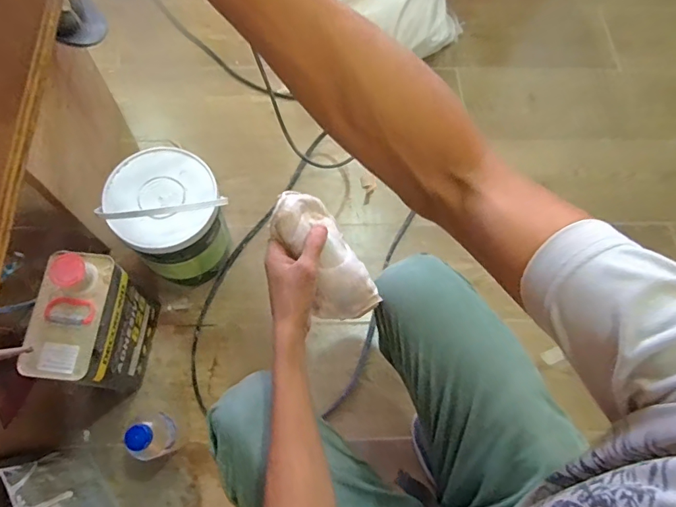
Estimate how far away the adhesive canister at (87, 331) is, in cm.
68.0
